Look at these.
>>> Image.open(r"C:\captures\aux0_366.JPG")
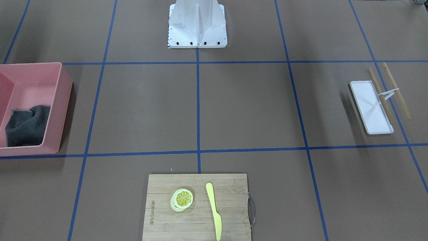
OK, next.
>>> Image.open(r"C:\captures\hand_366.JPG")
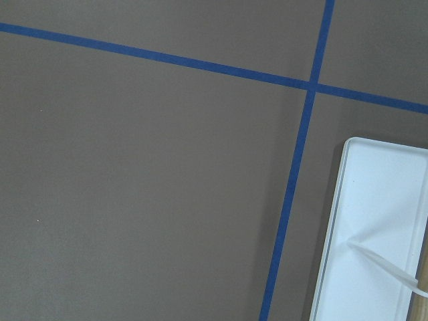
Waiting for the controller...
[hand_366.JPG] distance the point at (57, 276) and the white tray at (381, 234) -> 381 millimetres
